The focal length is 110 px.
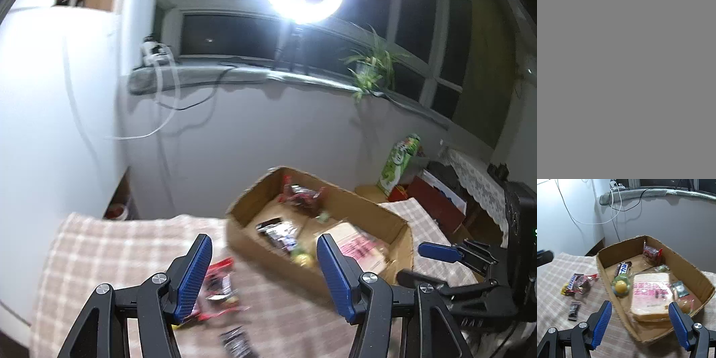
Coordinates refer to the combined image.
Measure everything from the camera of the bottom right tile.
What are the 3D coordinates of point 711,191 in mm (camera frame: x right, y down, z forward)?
(901, -896, 741)

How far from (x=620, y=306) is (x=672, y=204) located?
55.8 centimetres

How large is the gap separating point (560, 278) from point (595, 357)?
0.974ft

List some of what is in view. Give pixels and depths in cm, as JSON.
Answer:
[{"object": "open cardboard box", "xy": [693, 269], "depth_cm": 20.4}, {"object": "single dark packet", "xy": [573, 311], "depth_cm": 23.6}, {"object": "beige checked cloth", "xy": [548, 305], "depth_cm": 26.9}]

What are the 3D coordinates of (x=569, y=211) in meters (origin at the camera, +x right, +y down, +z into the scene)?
(-0.321, -0.309, 0.497)

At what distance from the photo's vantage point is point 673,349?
0.15 metres

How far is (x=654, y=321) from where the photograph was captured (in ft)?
0.57

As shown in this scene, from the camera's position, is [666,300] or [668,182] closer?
[666,300]

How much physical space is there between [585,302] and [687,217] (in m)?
0.61

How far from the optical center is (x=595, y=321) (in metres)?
0.08

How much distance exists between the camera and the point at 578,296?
0.920 ft

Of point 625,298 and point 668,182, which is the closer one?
point 625,298

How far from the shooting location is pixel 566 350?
16.8cm

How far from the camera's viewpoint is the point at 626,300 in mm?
244

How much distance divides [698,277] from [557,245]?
59.9 cm

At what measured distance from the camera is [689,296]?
8.22 inches

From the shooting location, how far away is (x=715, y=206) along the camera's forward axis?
374 millimetres
